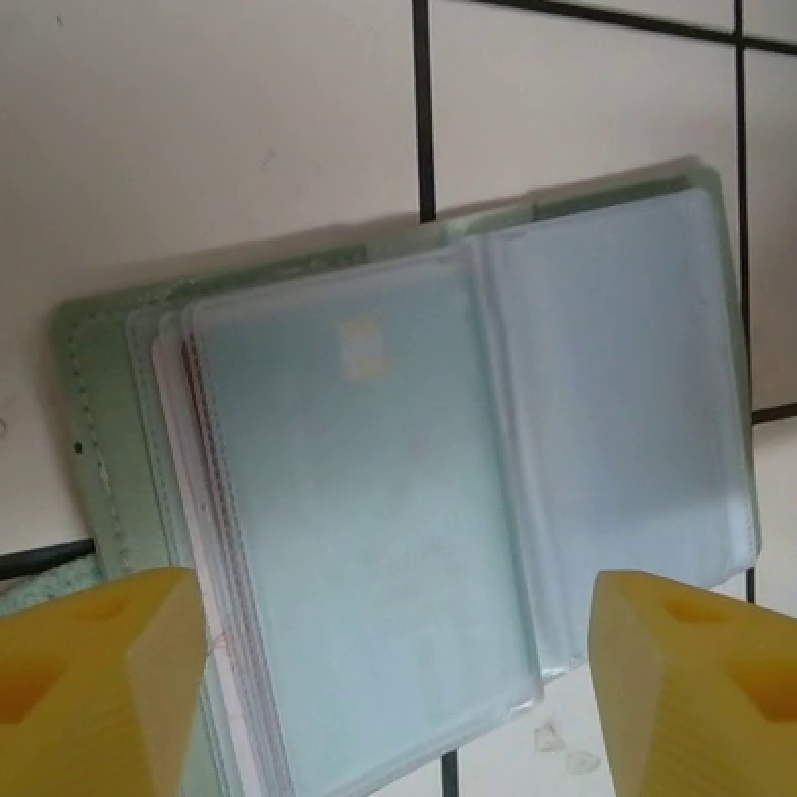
> Are you pointing at the card holder near (410, 453) closely enough that the miss is under 0.0086 m? Reply YES or NO.
NO.
> How far should the end effector advance along its axis to be level with the card holder near (410, 453) (m)? Reply in plain English.
The card holder near (410, 453) lies ahead of the gripper tips, along the gripper axis, by 0.058 m.
